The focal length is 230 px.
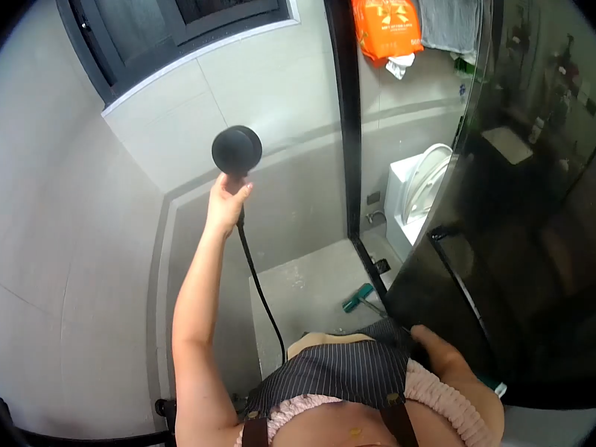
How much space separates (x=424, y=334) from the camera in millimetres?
552

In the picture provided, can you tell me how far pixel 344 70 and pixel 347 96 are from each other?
0.363ft

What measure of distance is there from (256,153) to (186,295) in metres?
0.27

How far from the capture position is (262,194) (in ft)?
3.53

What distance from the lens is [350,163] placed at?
3.435 ft

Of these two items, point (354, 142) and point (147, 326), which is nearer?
point (147, 326)

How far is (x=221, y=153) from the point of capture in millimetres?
371

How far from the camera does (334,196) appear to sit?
122.2 cm

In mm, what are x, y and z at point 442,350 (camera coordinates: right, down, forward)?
(343, 302, 402)

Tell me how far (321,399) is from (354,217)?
1.24 meters

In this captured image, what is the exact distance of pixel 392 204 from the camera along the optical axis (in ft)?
4.10

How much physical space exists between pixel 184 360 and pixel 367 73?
98.0 cm

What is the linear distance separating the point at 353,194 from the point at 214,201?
96.0 cm

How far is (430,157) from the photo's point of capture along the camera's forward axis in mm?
893

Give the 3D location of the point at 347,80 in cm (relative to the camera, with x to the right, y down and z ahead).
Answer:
(17.2, -51.0, 68.9)

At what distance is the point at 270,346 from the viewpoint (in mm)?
1350

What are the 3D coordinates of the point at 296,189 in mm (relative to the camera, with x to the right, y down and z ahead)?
(-10, -167, 1106)

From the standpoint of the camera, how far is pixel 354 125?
0.85 metres

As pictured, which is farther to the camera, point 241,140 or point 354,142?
point 354,142

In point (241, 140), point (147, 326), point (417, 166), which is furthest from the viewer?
point (417, 166)

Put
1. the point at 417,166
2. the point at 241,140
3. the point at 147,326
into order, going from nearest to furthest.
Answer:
1. the point at 241,140
2. the point at 147,326
3. the point at 417,166

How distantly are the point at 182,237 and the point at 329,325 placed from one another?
1071 millimetres
